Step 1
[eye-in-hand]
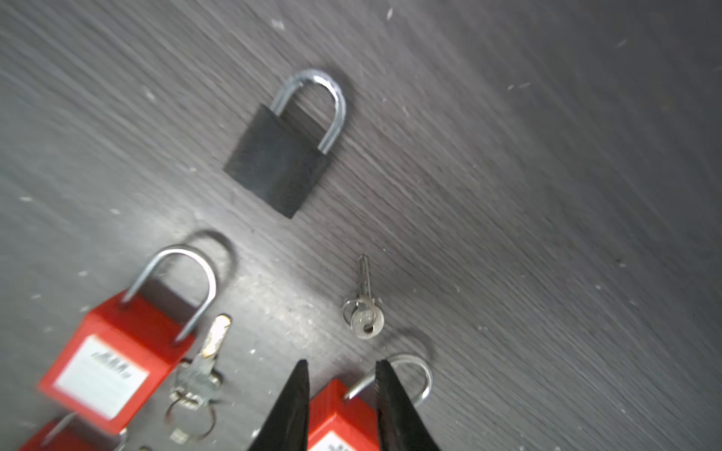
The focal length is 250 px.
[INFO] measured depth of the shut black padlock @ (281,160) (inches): 3.8
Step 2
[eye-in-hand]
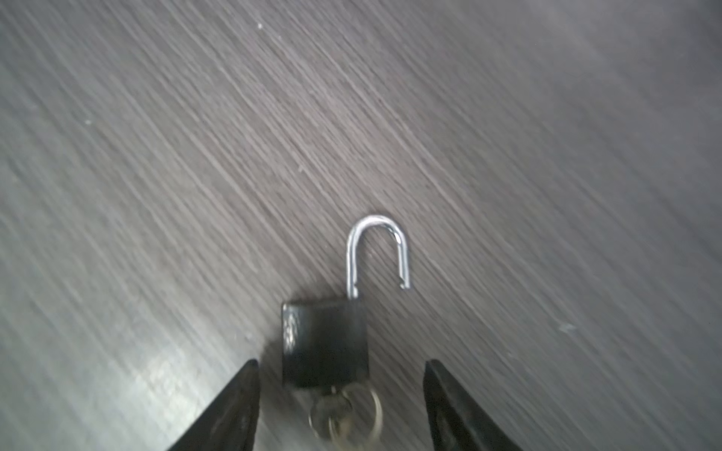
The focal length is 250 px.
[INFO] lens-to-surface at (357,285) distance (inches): 4.2
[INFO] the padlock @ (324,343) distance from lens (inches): 3.6
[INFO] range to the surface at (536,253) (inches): 4.5
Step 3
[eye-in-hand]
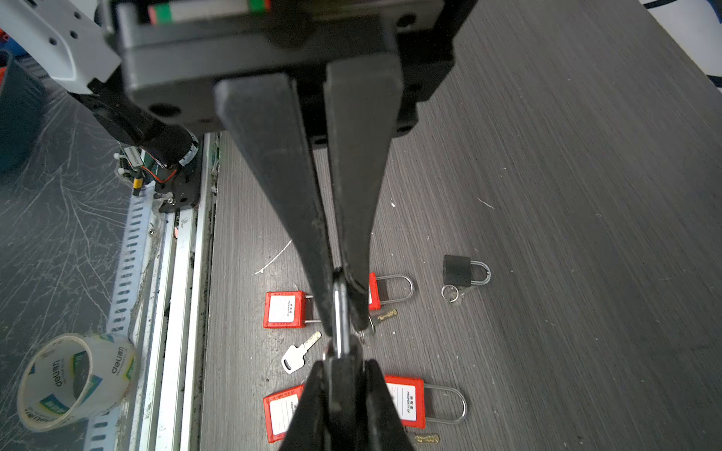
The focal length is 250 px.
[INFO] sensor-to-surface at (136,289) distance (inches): 13.7
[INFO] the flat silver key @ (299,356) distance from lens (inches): 11.5
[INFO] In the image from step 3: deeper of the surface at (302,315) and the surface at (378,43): surface at (302,315)
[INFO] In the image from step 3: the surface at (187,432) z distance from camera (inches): 11.1
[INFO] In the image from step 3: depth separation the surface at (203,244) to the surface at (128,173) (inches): 2.3
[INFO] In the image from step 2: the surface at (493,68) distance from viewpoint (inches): 4.9
